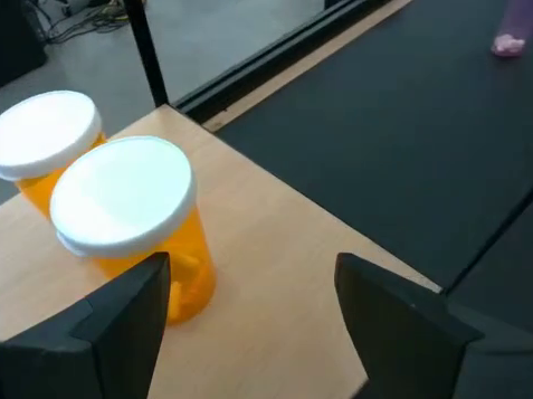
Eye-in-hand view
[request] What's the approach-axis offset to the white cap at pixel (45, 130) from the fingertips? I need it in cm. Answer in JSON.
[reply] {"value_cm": 4.0}
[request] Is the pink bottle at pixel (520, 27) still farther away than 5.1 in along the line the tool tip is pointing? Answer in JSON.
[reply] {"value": true}
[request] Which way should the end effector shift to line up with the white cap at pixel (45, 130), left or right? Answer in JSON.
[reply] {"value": "left"}
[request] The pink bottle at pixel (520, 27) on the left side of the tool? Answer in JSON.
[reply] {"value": false}
